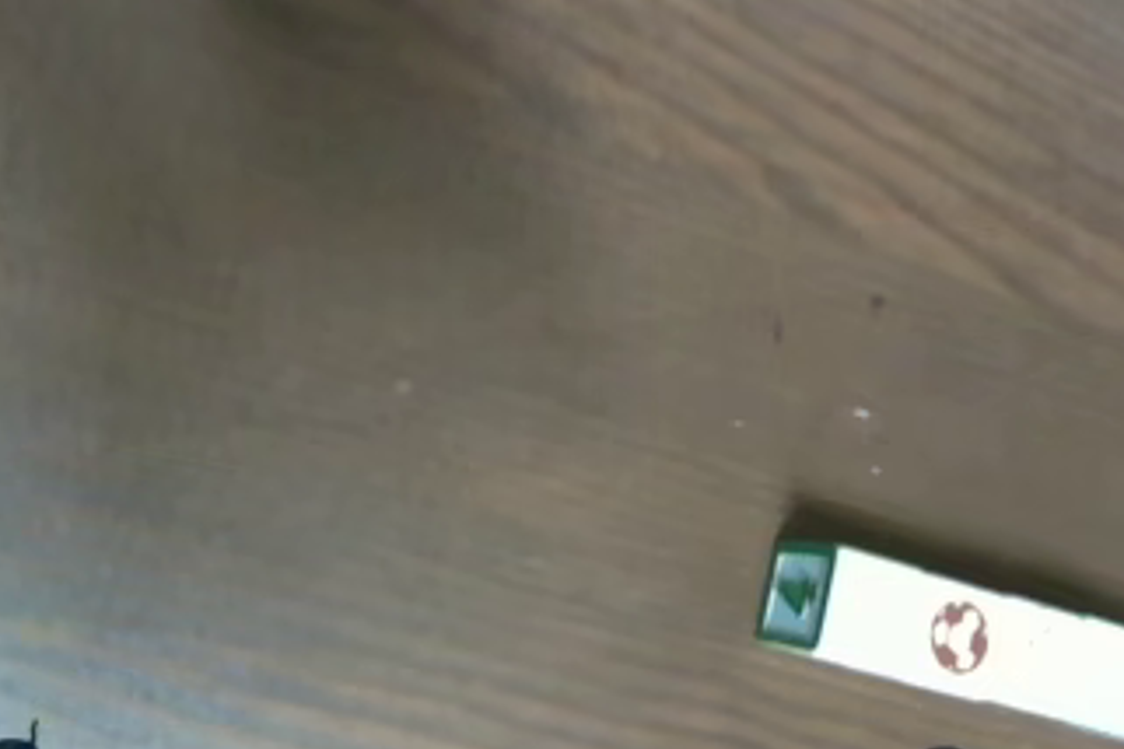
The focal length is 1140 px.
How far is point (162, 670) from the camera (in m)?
0.268
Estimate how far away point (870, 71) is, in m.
0.354
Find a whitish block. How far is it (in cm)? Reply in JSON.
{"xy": [947, 635], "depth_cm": 31.1}
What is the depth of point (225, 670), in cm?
27.3
